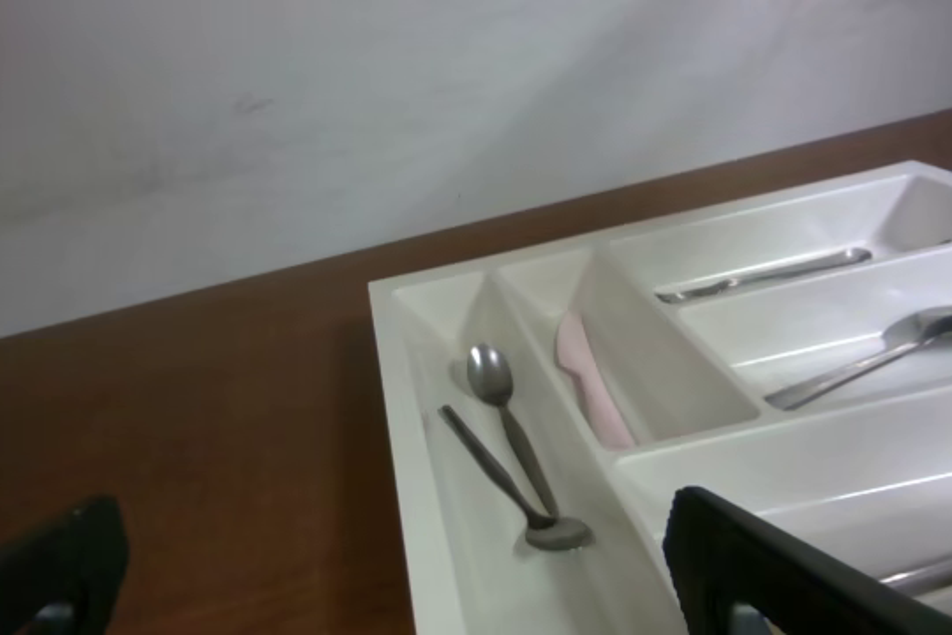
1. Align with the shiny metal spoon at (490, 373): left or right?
right
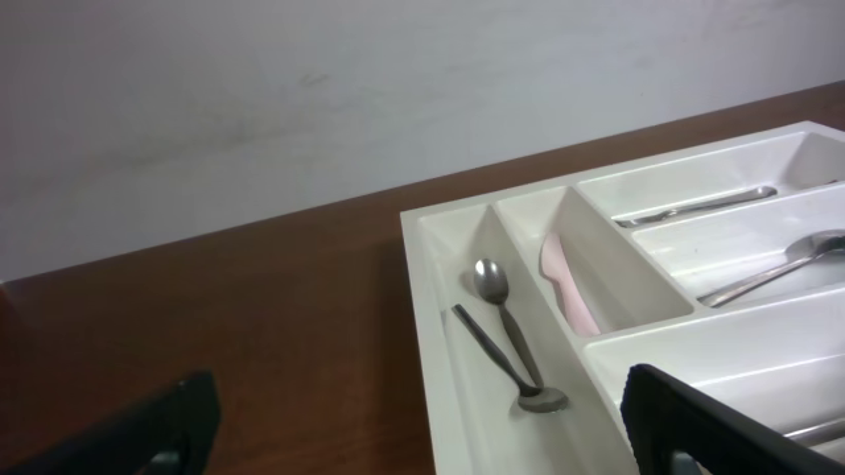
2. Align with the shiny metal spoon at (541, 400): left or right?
right
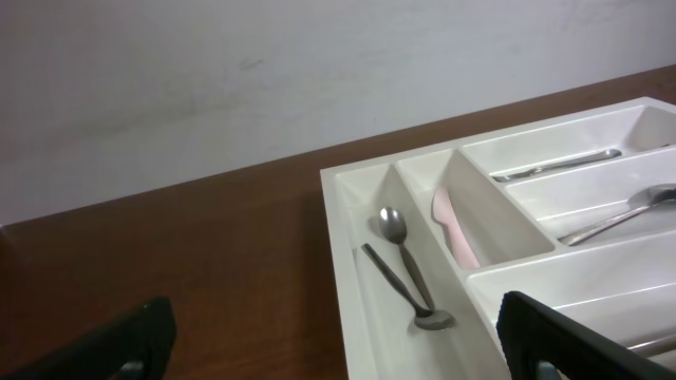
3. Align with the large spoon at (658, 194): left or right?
right
